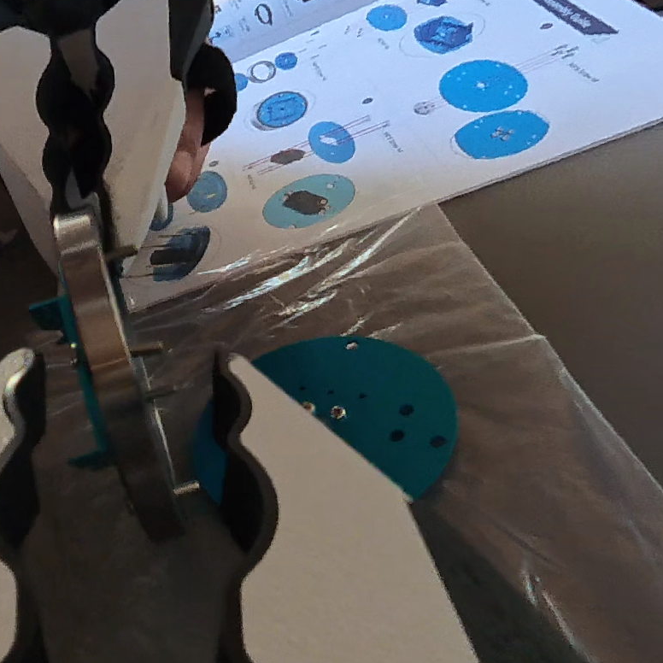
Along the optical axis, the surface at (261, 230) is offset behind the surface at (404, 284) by 5 cm.
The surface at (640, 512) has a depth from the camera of 19 cm.
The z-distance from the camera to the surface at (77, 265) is 15 cm.
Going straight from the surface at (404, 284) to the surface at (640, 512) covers 11 cm.
